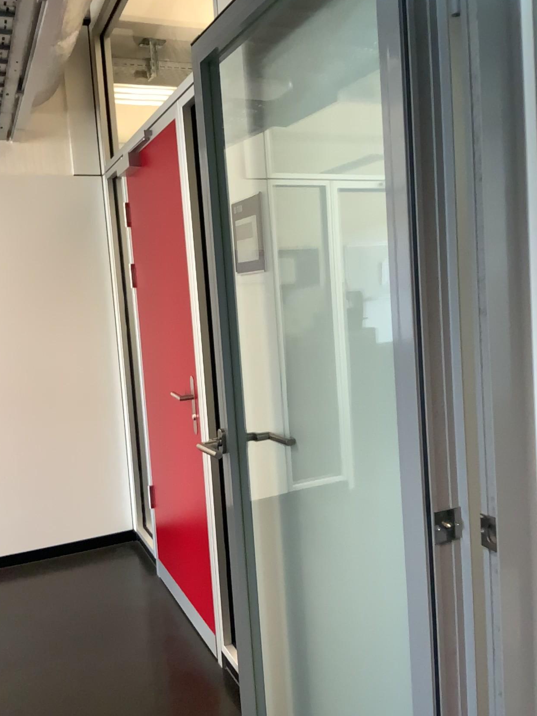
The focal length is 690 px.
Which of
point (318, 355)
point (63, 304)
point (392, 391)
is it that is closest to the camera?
point (392, 391)

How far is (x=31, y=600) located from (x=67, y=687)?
88 cm

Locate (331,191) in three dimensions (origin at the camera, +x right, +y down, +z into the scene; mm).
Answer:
(137, -364, 1502)

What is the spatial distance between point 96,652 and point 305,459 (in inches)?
64.6

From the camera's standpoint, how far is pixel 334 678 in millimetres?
1729

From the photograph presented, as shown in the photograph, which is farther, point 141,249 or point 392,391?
point 141,249

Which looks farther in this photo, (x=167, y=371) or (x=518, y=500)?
(x=167, y=371)

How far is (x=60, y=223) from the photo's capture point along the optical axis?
388 cm

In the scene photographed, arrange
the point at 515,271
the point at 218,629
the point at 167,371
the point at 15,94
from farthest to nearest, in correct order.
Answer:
the point at 167,371
the point at 15,94
the point at 218,629
the point at 515,271

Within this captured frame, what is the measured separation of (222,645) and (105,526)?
89.2 inches

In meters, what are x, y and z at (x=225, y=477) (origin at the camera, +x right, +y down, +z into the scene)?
(-0.12, 0.32, 1.85)

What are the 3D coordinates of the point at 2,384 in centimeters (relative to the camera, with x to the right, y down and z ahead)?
(-144, 14, 380)

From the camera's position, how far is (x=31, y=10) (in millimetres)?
2087

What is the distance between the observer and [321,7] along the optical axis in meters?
1.47

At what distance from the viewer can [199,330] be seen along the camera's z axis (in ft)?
6.06

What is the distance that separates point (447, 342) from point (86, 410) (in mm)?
3229

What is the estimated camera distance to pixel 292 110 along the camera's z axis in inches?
64.6

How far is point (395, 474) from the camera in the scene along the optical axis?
4.54 ft

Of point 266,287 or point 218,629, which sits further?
point 218,629

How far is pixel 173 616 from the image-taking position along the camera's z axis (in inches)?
122

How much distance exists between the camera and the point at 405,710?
4.64 feet

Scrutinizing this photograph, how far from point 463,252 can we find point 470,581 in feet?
1.79

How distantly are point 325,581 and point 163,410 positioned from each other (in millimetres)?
1669
